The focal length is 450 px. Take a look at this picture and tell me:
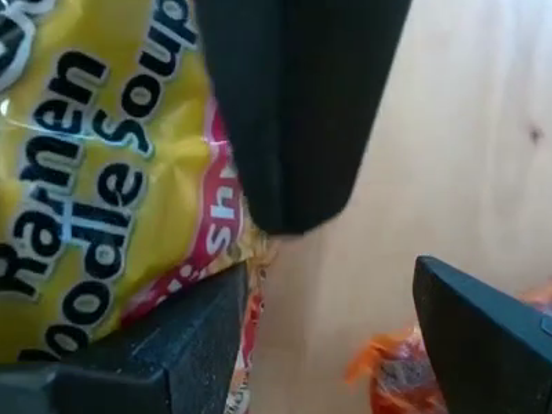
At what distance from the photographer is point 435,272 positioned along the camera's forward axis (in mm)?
94

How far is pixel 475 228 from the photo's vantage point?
0.497 feet

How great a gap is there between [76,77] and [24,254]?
2.7 centimetres

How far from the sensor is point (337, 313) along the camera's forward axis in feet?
0.494

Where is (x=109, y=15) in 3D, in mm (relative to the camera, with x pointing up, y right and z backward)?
(30, -26, -68)

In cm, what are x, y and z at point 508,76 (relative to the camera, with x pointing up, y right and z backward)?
(5.0, 9.0, -16.9)

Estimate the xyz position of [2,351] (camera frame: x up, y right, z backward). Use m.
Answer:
(-0.020, -0.038, -0.063)

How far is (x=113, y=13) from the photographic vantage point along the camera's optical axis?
6.9 cm

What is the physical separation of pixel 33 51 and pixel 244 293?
6.3 centimetres

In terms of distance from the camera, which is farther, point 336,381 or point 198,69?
point 336,381

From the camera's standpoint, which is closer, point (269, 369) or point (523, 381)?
point (523, 381)

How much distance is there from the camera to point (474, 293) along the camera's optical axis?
0.083 m

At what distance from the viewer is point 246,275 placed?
4.04 inches

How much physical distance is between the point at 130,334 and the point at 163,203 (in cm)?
2.1

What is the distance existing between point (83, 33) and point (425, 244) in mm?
124

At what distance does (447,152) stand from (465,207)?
2.2cm

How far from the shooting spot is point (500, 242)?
0.486ft

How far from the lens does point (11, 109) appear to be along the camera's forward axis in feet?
0.210

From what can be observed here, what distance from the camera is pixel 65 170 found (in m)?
0.066

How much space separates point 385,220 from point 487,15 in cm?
9.9

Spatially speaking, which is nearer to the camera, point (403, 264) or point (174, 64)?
point (174, 64)
